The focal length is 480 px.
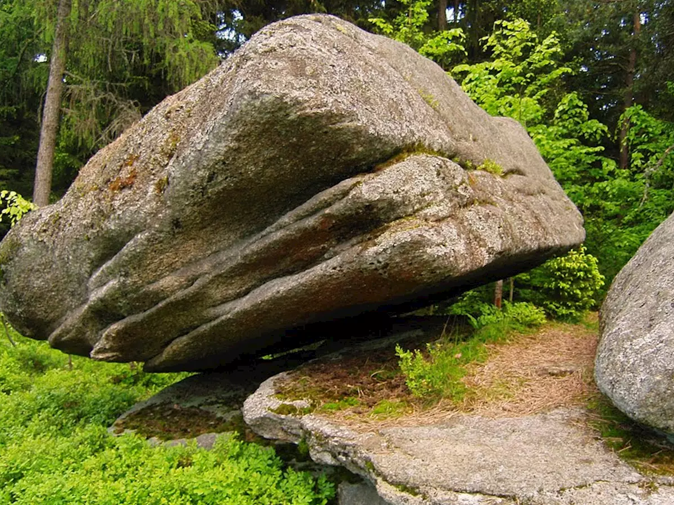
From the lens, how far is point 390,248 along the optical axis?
386cm

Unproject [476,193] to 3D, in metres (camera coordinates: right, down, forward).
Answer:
(1.35, -0.58, 4.66)

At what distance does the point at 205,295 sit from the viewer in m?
4.67

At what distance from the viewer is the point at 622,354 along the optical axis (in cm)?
334

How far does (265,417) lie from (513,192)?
366 centimetres

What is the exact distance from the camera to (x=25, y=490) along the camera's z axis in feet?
14.4

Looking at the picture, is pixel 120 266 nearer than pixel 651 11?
Yes

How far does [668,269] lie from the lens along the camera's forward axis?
3870 mm

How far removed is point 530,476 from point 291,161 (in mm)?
2837

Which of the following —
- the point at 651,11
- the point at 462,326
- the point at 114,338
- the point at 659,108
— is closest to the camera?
the point at 114,338

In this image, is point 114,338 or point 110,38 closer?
point 114,338

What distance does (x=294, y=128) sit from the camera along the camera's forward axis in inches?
145

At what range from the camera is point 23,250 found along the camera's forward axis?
17.4ft

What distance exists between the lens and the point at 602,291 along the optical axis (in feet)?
29.5

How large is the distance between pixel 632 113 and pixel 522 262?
5.25m

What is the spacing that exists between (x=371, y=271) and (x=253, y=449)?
2.21 meters

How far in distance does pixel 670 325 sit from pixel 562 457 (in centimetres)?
113

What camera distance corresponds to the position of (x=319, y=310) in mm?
4643

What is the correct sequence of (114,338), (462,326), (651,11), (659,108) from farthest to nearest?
1. (659,108)
2. (651,11)
3. (462,326)
4. (114,338)

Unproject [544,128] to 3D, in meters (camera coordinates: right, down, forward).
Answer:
(4.05, -2.43, 9.39)

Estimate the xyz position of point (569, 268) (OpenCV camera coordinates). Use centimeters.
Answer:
(377, 26, 781)

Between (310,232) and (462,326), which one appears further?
(462,326)

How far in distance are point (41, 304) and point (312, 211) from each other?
3.49 meters
